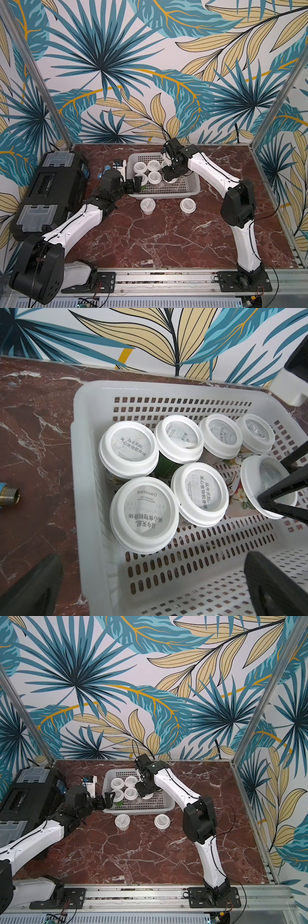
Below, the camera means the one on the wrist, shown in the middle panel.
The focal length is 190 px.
Operator: Report fingertip-to-pale basket @ (84, 459) range.
Robot: Approx. 0.113 m.
